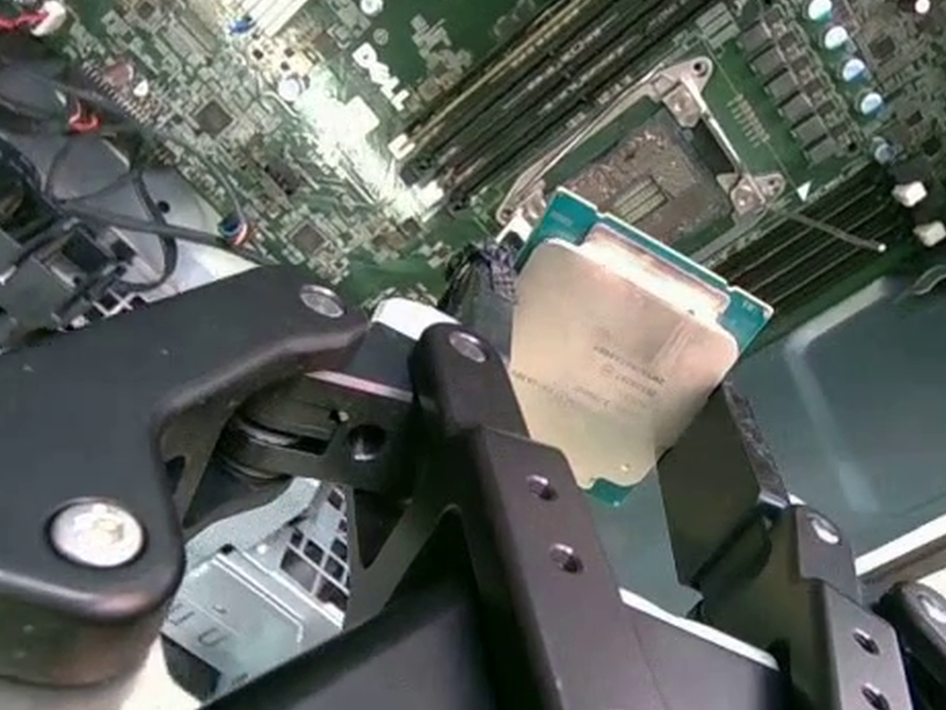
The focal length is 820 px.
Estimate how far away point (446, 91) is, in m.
0.313
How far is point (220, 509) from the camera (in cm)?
10.0
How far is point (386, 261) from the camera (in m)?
0.354
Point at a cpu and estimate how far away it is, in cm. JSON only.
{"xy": [616, 358], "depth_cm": 15.0}
